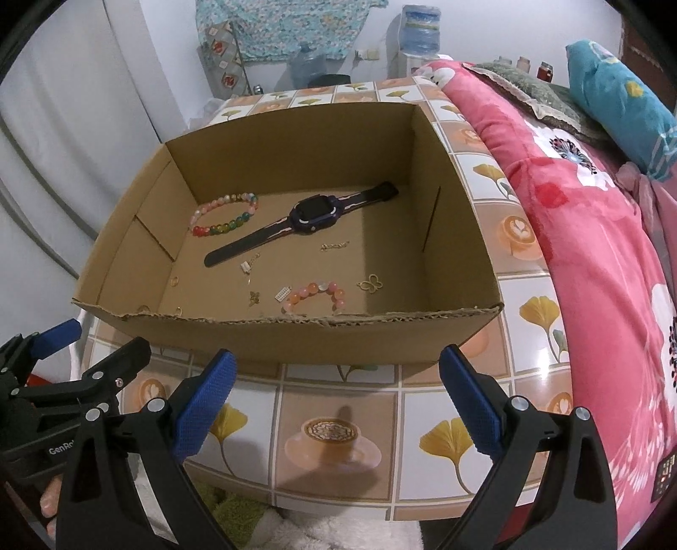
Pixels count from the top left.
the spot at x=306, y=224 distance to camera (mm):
266
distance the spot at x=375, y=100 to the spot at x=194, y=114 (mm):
1487
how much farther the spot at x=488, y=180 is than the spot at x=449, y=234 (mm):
110
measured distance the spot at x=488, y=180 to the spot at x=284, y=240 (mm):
266
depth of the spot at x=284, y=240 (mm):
275
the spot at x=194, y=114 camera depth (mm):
1275
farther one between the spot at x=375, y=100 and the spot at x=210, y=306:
spot at x=375, y=100
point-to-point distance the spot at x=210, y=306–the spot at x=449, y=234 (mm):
228
